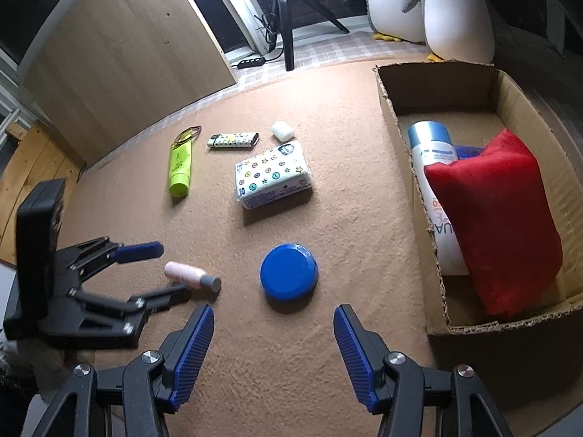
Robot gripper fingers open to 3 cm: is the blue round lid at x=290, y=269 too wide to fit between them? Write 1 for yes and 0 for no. 1
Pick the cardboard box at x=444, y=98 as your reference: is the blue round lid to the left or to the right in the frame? left
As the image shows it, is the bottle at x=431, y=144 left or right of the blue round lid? right
